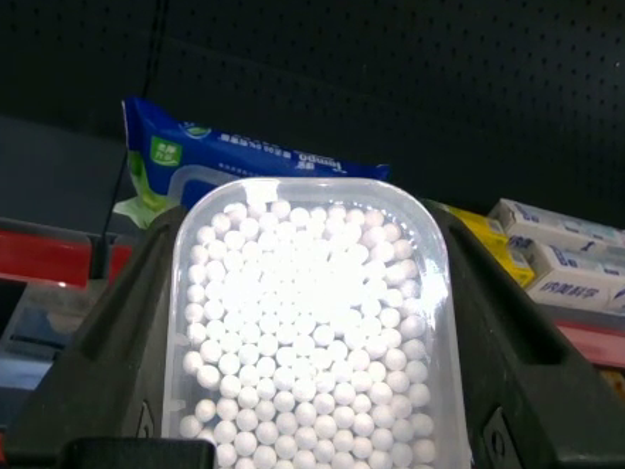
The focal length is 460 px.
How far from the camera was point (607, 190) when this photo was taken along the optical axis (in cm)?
80.1

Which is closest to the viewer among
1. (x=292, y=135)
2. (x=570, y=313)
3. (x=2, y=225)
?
(x=2, y=225)

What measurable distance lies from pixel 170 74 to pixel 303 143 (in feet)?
0.663

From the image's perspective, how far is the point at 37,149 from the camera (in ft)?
1.320

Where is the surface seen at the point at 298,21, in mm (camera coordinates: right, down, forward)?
(-19, -257, 564)

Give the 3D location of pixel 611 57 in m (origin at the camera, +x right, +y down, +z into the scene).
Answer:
(0.386, -0.230, 0.644)

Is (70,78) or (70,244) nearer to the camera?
(70,244)

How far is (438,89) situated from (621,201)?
409 millimetres

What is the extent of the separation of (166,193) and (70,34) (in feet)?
1.105

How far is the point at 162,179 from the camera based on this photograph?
0.329 metres

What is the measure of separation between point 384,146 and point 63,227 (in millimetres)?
472

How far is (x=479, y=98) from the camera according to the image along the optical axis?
662 mm

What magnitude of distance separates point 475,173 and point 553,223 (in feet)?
0.723

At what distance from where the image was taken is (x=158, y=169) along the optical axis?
32.3 cm

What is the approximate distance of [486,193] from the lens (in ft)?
2.505

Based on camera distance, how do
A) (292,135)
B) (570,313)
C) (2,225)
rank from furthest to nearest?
(292,135) > (570,313) > (2,225)

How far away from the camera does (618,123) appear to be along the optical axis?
0.718m

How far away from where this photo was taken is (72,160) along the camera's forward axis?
1.342 feet

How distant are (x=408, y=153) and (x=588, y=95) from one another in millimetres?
250

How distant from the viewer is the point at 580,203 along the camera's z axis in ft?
2.646

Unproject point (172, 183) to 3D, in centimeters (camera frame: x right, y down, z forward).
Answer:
(-10.3, -3.7, 33.0)

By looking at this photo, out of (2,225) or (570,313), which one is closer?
(2,225)
